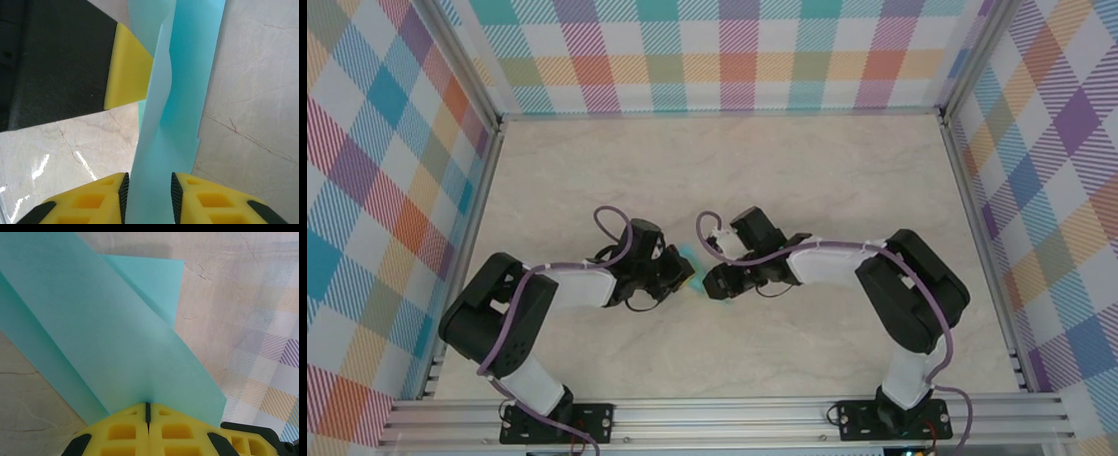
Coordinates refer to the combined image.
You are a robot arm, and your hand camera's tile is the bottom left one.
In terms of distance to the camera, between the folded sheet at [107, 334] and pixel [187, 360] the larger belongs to pixel [187, 360].
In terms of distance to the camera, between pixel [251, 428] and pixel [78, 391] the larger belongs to pixel [251, 428].
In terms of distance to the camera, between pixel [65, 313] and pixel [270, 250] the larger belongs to pixel [270, 250].
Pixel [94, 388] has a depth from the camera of 8 centimeters.
